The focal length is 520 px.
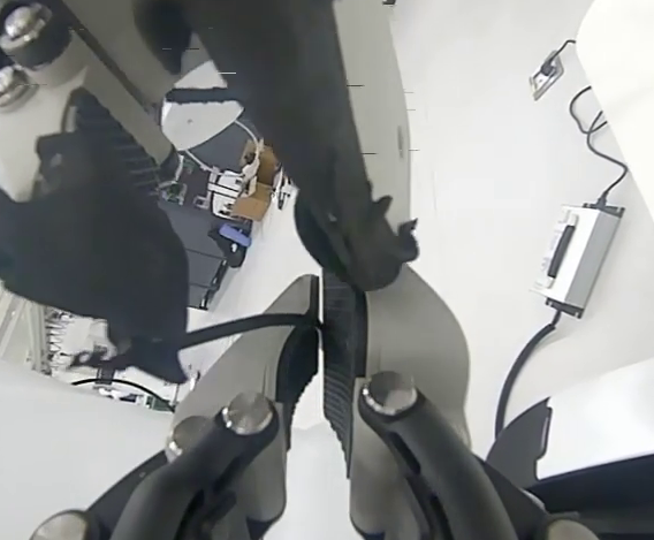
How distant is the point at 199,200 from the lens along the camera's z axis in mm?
4796

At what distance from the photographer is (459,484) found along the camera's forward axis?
3.04 inches

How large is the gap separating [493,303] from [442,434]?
5.449 ft

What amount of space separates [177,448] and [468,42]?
241.5cm

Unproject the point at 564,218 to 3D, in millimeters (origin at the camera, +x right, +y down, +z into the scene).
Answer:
(623, -136, 1360)

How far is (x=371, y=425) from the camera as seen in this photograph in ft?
0.293

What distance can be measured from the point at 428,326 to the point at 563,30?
188.0cm

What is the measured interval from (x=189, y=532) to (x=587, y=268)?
137.5 centimetres

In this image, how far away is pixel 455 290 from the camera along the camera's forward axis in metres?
1.881

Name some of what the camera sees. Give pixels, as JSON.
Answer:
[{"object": "zip tie", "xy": [240, 327]}]

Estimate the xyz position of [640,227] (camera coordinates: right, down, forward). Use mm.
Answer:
(729, -99, 1208)

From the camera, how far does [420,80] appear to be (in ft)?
8.329

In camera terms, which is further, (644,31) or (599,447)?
(599,447)

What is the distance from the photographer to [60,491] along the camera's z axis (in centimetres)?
32.2

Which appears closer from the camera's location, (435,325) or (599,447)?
(435,325)

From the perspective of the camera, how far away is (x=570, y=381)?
1287 millimetres

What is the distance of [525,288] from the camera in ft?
5.055
